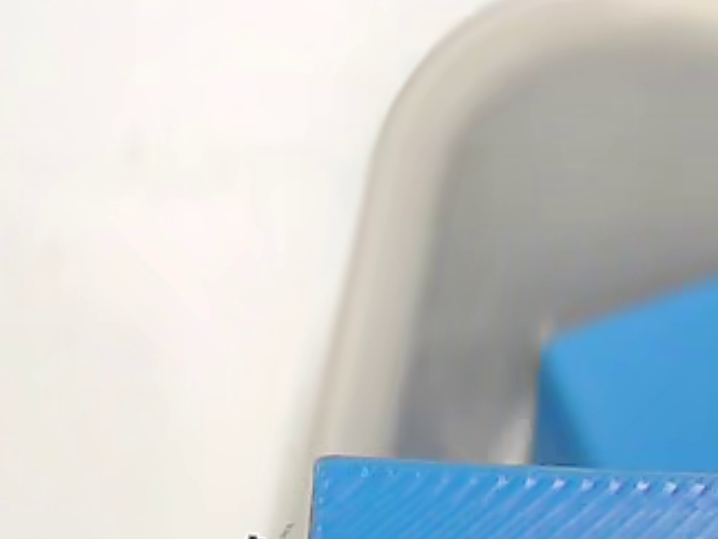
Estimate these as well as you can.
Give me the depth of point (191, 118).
0.368 metres.
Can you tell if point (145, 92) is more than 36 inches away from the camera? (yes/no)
No.
